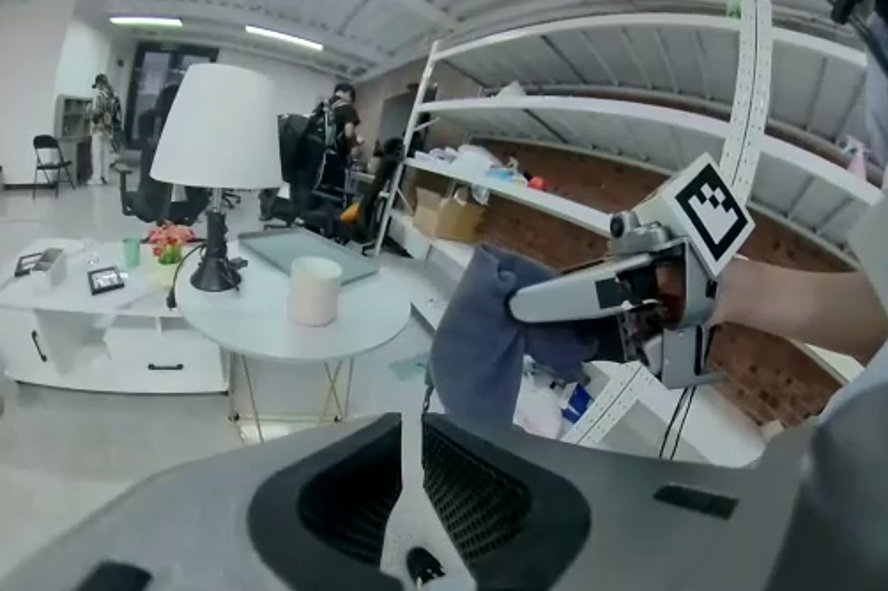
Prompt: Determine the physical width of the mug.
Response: Approx. 8.1 cm

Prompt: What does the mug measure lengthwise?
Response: Approx. 11.4 cm

